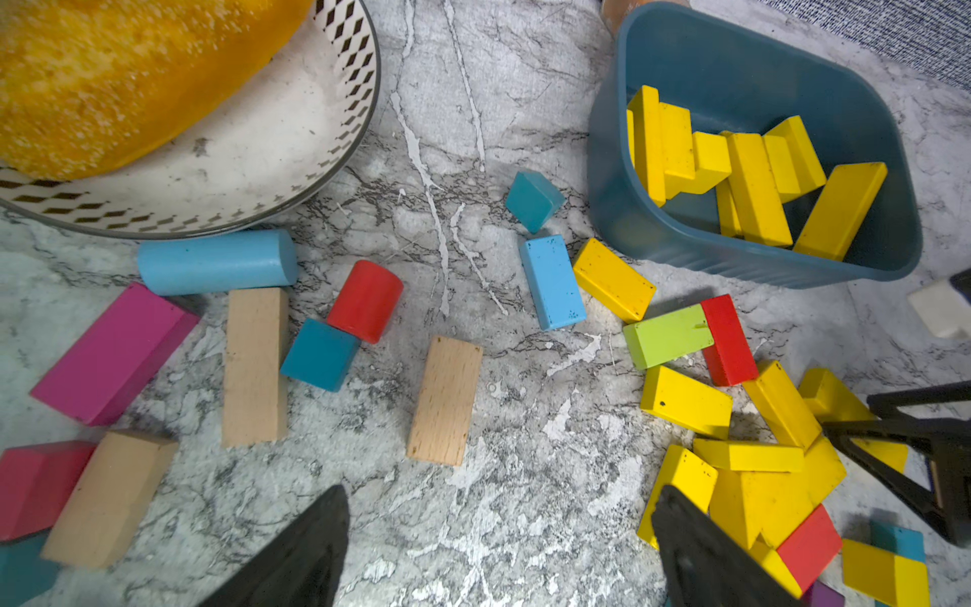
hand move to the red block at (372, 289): 6.6 cm to the left, then 1.5 cm up, then 10.4 cm forward
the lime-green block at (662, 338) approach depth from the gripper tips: 13.5 cm
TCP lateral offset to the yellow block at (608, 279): 7.6 cm to the right
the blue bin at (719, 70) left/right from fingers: 17.3 cm to the right
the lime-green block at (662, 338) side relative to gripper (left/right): right
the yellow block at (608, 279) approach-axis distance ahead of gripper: 15.2 cm
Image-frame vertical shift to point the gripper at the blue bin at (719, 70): up
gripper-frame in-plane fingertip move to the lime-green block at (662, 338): 11.3 cm to the right, then 3.2 cm down
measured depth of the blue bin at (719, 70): 26.3 cm
